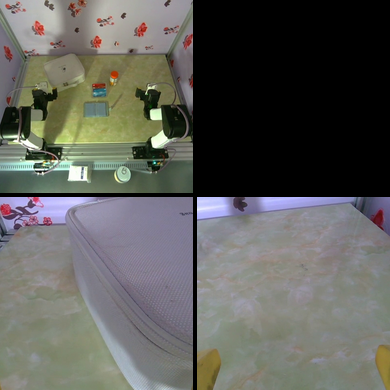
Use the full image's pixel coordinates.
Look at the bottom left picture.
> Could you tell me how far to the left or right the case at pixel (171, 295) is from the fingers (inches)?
Measured left/right from the fingertips, the case at pixel (171, 295) sits 1.7 inches right.
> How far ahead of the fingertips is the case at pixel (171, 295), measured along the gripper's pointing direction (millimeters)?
The approach-axis offset between the TCP and the case at pixel (171, 295) is 34 millimeters.
